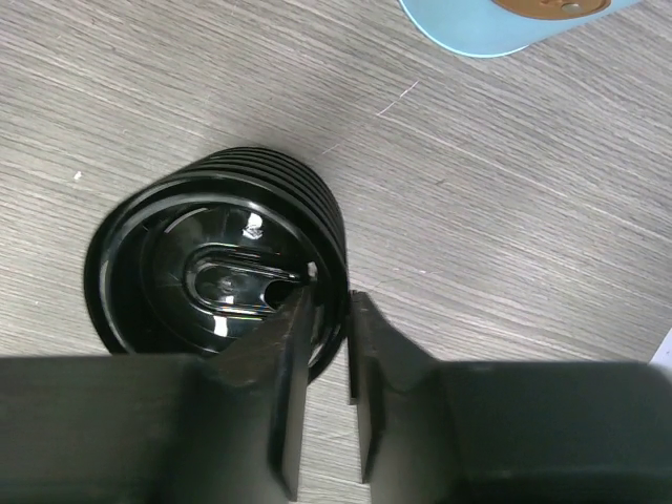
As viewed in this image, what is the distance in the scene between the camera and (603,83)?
0.227 metres

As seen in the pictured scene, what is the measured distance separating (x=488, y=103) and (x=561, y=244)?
9.7 cm

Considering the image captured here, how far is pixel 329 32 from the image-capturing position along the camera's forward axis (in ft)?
0.662

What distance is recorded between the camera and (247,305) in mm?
151

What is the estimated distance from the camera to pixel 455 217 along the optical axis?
23.6 cm

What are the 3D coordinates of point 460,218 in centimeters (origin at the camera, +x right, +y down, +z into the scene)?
(7.1, -1.9, 23.6)

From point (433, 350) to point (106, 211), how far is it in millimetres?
202

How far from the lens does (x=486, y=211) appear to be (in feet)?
0.779

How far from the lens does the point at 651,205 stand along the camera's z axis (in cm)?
25.1

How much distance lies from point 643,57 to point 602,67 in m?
0.024

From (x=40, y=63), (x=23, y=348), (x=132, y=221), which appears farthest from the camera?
(x=23, y=348)

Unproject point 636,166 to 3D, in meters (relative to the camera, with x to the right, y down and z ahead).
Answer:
(0.179, -0.051, 0.243)

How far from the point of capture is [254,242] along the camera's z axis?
0.142m

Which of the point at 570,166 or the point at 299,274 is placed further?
the point at 570,166

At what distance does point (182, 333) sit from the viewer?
0.155m

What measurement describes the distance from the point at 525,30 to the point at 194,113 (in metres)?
0.153

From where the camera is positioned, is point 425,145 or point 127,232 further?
point 425,145

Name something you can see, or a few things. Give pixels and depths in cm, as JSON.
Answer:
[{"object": "top lid", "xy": [215, 268], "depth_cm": 14.4}]
